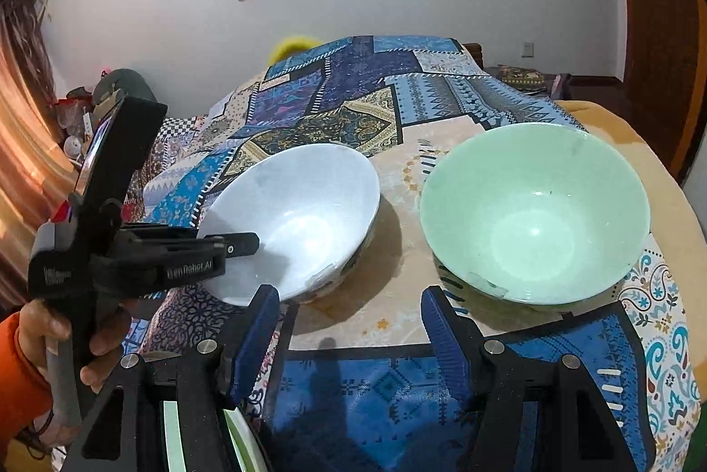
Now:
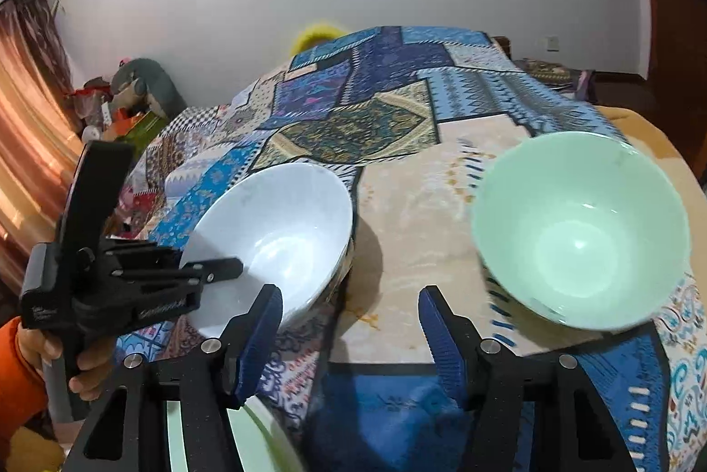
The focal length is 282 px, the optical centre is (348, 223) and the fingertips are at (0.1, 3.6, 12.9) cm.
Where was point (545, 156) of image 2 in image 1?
[498, 147]
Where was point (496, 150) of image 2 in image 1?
[451, 146]
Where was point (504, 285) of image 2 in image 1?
[457, 272]
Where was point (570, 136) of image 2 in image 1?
[523, 127]
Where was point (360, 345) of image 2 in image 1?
[317, 332]
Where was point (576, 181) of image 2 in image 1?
[530, 170]
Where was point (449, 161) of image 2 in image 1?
[407, 160]
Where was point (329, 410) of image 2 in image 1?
[286, 394]
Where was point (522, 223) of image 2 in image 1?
[475, 214]
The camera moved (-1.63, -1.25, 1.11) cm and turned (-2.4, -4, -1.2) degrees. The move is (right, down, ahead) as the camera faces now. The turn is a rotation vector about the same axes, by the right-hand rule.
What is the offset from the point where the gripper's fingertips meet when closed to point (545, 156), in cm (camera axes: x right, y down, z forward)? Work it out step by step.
Match in image 1: (498, 147)
Lens distortion: too large to triangulate
Depth by eye ~ 15.8 cm
Right of the camera ~ 13.9 cm
Down from the camera ~ -4.8 cm
Offset = (right, down, depth) - fingertips = (13.9, -4.8, 15.8) - (0.1, 3.6, 12.9) = (13.8, -8.4, 2.9) cm
Would closing now pinch that exact spot? no
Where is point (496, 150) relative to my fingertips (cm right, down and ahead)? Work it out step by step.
Match in image 1: (451, 146)
Lens distortion: too large to triangulate
Depth by eye ~ 21.1 cm
Right of the camera ~ 12.7 cm
Down from the camera ~ -6.3 cm
Offset = (right, down, depth) - fingertips = (12.7, -6.3, 21.1) - (0.1, 3.6, 12.9) = (12.6, -9.9, 8.2) cm
Would closing now pinch that exact spot? no
